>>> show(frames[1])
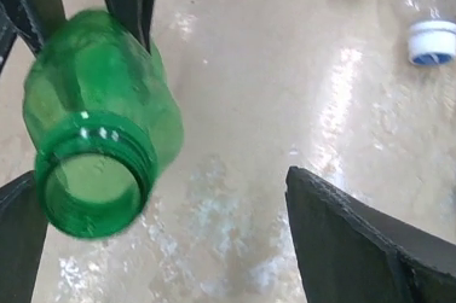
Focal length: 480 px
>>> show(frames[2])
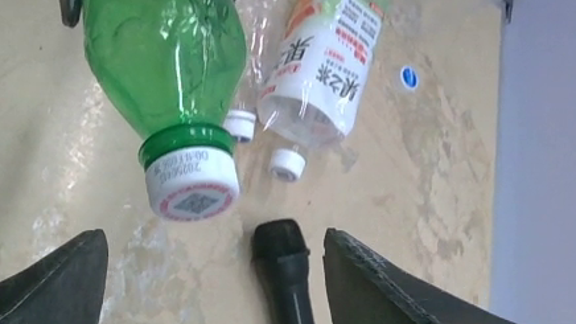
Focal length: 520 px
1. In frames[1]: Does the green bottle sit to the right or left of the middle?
left
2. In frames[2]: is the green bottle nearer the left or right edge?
left
